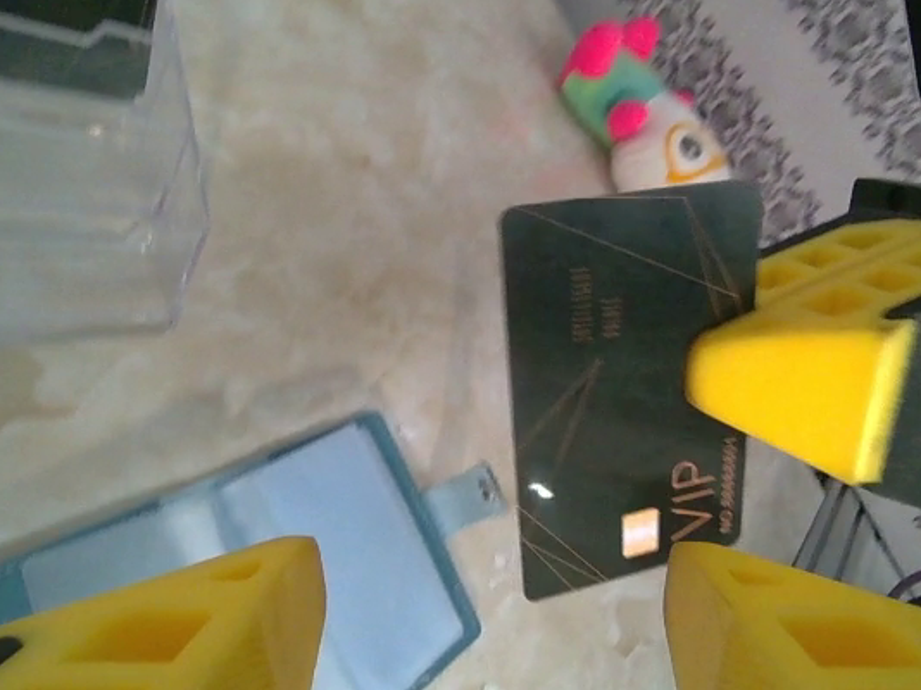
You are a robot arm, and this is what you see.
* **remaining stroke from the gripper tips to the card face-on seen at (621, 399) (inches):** 1.8
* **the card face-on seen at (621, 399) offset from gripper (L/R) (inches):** right by 1.0
